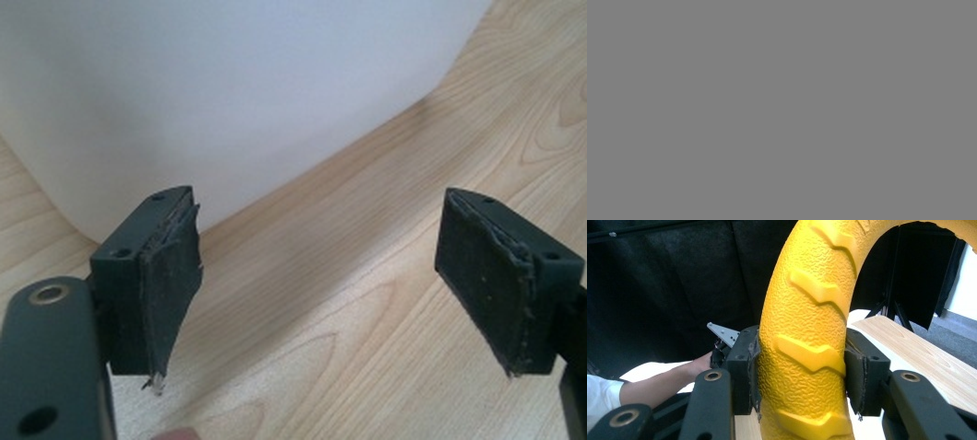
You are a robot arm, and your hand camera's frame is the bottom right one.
1. Depth to the surface at column 607, row 249, please.
A) 1017 mm
B) 2048 mm
C) 250 mm
D) 505 mm
A
2. Does the gap between the lens and the surface at column 814, row 427 exceed 100 mm?
A) No
B) Yes
A
3. Which is the more distant of the surface at column 749, row 370 and the surface at column 875, row 429?
A) the surface at column 875, row 429
B) the surface at column 749, row 370
A
